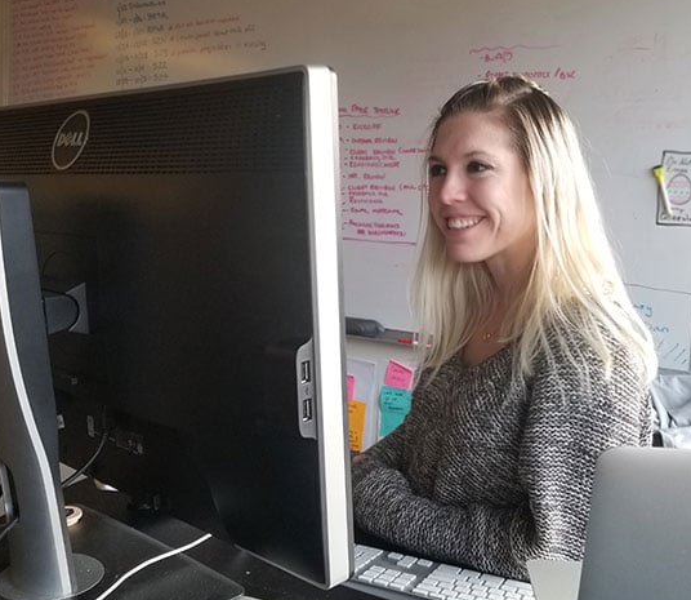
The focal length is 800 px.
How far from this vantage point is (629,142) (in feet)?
6.29

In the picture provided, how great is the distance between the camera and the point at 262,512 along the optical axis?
72 centimetres

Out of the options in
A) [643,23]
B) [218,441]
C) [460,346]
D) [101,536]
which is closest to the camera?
[218,441]

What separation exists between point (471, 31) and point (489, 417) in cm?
125

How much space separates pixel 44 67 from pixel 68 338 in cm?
236

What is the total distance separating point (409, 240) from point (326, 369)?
1.64 metres

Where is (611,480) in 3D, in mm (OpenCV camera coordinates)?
(164, 111, 499)

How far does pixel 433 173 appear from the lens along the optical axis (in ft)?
4.76

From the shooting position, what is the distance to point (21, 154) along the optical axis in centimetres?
92

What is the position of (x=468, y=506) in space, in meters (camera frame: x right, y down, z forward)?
(0.18, 0.31, 1.21)

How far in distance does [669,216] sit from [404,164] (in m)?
0.71

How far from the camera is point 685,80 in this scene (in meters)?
1.84

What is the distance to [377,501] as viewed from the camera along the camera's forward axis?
118 centimetres

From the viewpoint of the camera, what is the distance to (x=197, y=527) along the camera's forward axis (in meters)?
0.82

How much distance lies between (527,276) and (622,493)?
3.03 feet

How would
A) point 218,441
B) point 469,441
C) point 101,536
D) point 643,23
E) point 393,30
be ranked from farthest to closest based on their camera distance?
point 393,30
point 643,23
point 469,441
point 101,536
point 218,441

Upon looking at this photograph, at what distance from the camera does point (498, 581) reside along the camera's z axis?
946mm

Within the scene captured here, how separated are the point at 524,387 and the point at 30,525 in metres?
0.69

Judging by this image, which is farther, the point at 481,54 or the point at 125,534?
the point at 481,54

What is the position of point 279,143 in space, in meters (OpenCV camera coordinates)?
(-0.05, -0.12, 0.63)

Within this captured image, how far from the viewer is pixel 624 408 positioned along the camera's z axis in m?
1.09

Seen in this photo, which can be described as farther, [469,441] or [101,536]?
[469,441]
